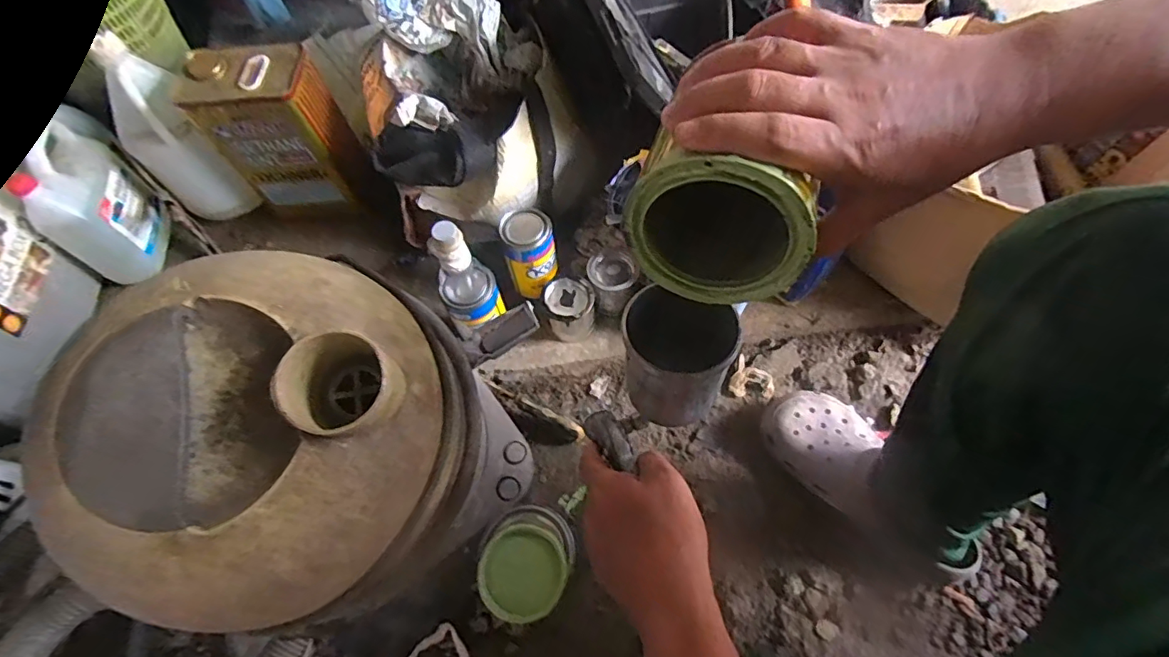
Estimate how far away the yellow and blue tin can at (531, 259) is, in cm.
74.2
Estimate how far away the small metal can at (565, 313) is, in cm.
74.7
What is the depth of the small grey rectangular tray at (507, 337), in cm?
56.5
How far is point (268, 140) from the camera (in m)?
0.74
